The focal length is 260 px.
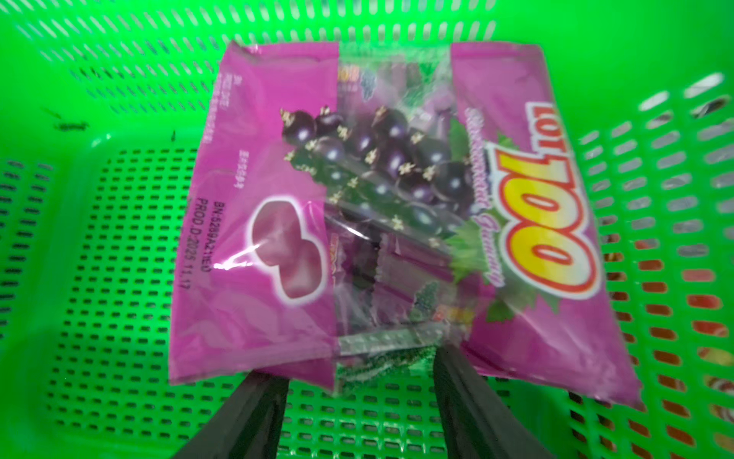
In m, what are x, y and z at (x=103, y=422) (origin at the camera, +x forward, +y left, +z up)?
(0.155, 0.156, -0.112)

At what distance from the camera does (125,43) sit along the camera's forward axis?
0.14 m

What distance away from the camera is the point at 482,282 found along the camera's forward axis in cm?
8.4

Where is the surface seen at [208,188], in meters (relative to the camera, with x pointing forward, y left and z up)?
(0.100, 0.059, 0.012)

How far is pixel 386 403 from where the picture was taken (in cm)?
14.3

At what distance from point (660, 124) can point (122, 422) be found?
1.038 feet

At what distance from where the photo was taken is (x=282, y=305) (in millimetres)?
87

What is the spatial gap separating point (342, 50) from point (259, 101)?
45 millimetres

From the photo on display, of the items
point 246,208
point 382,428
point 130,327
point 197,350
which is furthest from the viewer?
point 130,327

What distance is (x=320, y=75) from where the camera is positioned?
4.52 inches

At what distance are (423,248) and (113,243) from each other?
21.7cm

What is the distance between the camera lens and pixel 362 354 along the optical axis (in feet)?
0.27

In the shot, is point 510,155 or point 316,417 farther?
point 316,417

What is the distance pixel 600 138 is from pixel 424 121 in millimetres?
106

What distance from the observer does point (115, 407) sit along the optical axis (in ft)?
0.51

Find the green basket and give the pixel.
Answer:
(119, 278)

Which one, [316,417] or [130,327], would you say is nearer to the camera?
[316,417]

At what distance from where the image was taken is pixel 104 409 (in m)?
0.16
